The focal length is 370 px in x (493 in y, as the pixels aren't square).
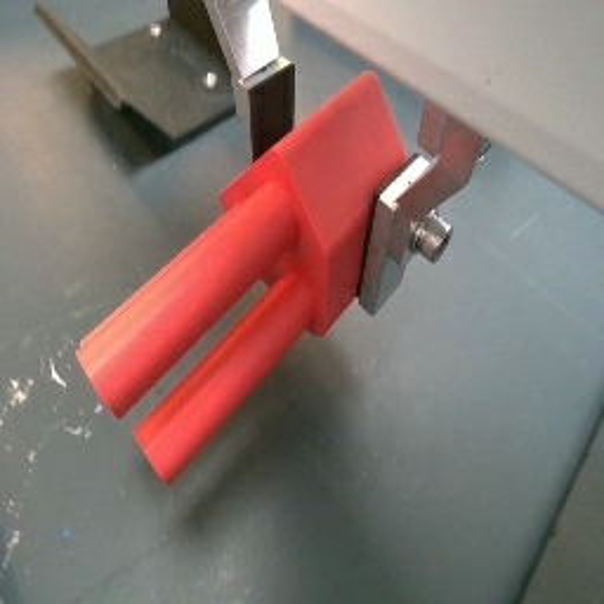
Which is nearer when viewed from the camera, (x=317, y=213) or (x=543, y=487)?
(x=317, y=213)

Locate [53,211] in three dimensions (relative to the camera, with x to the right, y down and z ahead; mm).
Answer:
(-140, -41, 212)

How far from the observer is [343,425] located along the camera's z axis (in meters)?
0.160

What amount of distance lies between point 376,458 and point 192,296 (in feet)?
0.312

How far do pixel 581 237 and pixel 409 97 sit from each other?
0.462 ft

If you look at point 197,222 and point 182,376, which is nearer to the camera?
point 182,376

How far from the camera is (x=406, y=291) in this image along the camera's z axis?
0.196 m

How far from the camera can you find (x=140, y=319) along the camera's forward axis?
98mm

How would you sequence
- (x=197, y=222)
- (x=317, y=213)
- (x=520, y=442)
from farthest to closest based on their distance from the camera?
(x=197, y=222) > (x=520, y=442) > (x=317, y=213)

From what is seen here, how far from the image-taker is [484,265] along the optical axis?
208 millimetres

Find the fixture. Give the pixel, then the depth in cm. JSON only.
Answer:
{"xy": [154, 74], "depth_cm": 27.3}

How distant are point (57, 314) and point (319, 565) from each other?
14.9cm

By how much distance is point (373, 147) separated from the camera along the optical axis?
0.120 meters

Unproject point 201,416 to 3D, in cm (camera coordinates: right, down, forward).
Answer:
(-2.9, 2.6, 11.6)

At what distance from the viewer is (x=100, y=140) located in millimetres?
245

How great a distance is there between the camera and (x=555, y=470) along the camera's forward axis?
0.154 metres

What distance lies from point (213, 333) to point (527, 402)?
0.149m

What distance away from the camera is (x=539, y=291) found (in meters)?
0.201
